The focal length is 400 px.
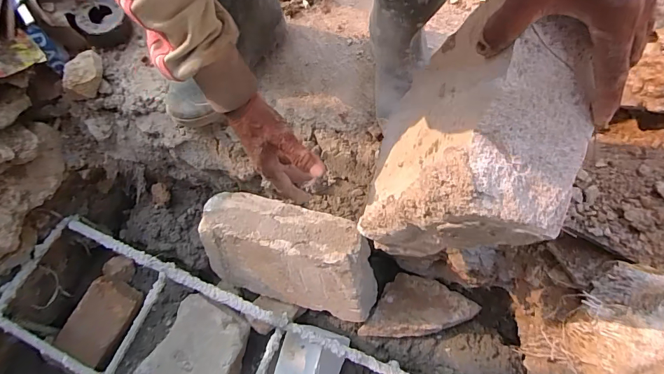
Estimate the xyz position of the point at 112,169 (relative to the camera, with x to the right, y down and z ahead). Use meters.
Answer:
(-0.450, -0.035, 0.813)

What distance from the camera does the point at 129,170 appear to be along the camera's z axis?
81.1cm

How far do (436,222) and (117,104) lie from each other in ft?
2.152

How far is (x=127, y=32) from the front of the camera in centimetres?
76.2

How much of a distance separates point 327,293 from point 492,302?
398 millimetres

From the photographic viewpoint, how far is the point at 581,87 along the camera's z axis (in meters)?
0.312

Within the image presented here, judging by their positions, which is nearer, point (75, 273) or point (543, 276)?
point (543, 276)

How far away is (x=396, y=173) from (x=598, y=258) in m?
0.347

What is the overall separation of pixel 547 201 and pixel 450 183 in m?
0.085

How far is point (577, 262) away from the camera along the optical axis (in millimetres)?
578

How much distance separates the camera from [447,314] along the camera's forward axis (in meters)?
0.801

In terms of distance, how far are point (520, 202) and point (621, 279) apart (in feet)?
1.048

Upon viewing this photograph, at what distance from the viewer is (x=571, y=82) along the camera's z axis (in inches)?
12.13

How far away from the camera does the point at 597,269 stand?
55.5 cm

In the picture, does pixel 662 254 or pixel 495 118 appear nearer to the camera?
pixel 495 118

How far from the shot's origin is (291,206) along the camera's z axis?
724 millimetres

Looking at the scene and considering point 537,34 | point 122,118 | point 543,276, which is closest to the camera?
point 537,34

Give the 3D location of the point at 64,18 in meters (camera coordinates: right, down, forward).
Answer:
(-0.486, -0.306, 0.722)

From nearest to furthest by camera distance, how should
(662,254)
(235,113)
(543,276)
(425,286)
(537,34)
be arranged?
(537,34) < (235,113) < (662,254) < (543,276) < (425,286)

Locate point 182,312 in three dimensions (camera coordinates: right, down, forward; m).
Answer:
(-0.305, 0.257, 0.810)

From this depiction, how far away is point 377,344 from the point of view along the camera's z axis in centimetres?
82.1

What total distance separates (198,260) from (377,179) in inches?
20.45

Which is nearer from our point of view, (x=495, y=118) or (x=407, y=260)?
(x=495, y=118)
